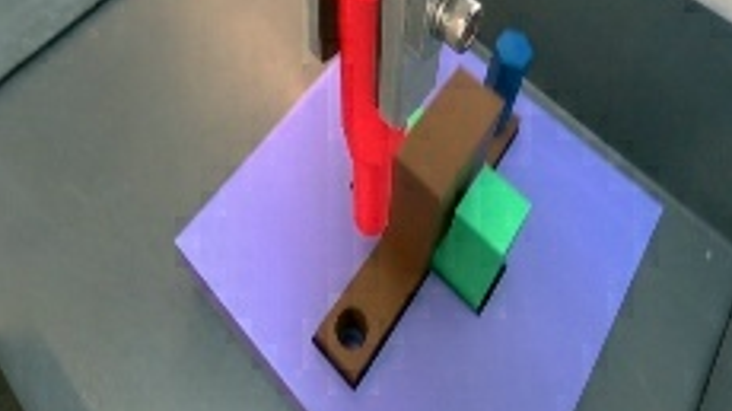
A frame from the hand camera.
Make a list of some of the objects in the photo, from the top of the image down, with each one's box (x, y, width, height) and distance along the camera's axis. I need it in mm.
blue peg: [484, 29, 51, 105], 296 mm
brown block: [315, 70, 188, 319], 253 mm
brown block: [487, 115, 32, 54], 338 mm
green block: [433, 166, 98, 146], 265 mm

